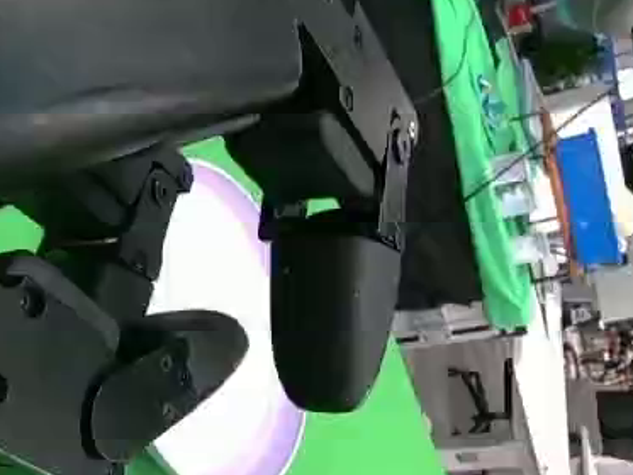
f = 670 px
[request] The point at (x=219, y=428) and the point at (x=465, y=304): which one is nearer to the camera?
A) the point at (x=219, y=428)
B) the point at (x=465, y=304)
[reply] A) the point at (x=219, y=428)
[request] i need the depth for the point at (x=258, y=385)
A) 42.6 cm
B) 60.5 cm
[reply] A) 42.6 cm
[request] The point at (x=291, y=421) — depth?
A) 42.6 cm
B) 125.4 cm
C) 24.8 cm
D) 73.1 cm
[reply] A) 42.6 cm
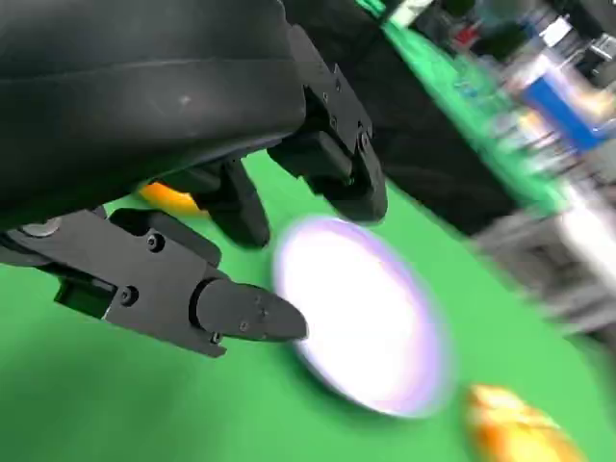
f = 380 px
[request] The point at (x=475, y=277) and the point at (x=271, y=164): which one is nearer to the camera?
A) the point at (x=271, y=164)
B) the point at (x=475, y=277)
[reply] A) the point at (x=271, y=164)
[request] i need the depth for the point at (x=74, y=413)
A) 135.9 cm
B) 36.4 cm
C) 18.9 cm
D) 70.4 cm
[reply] C) 18.9 cm
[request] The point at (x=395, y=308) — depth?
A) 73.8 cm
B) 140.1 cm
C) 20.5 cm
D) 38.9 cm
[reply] D) 38.9 cm
